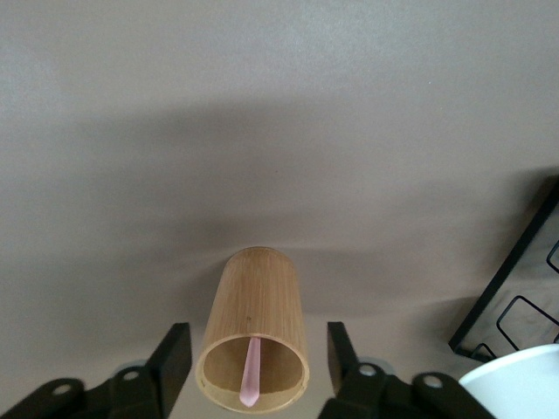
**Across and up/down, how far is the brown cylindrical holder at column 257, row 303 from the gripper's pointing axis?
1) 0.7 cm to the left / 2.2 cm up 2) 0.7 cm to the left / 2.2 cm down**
2

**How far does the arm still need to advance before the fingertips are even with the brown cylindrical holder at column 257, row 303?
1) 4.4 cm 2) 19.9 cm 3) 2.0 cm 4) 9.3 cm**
4

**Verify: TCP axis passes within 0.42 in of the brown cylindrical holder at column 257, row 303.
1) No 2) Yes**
1

